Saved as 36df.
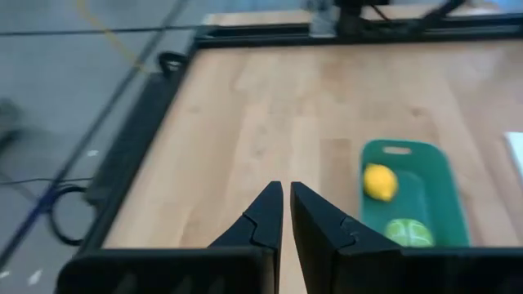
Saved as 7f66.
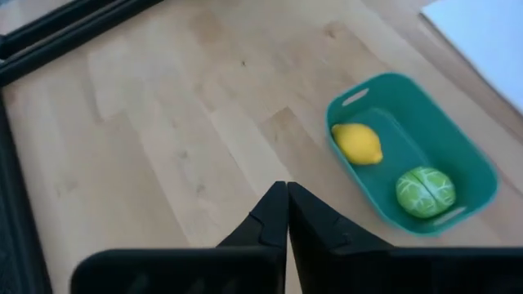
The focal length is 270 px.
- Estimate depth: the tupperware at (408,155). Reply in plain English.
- Seen from the camera, the tupperware at (408,155) lies at a depth of 29.8 cm.
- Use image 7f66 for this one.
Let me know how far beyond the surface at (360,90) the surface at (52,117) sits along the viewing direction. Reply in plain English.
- Measured from the camera, the surface at (52,117) sits behind the surface at (360,90) by 8.4 cm.
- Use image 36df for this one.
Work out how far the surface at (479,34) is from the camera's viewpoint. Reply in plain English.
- The depth of the surface at (479,34) is 54.3 cm.
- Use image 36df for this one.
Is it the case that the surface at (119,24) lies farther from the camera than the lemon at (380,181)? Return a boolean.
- True
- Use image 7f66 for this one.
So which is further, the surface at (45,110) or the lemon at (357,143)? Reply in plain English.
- Ranking the surface at (45,110) and the lemon at (357,143) by depth, the farther comes out as the surface at (45,110).
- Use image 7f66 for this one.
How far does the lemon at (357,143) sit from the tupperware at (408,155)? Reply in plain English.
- Going straight from the tupperware at (408,155) to the lemon at (357,143) covers 7.6 cm.
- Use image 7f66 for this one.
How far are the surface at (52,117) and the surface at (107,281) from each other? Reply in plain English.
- From the surface at (52,117) to the surface at (107,281) it is 43.5 cm.
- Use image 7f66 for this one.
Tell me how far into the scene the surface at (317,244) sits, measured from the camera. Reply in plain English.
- From where the picture was taken, the surface at (317,244) is about 6.6 cm away.
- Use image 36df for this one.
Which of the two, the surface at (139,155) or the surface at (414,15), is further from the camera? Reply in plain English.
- Comparing the surface at (414,15) and the surface at (139,155), the more distant object is the surface at (414,15).
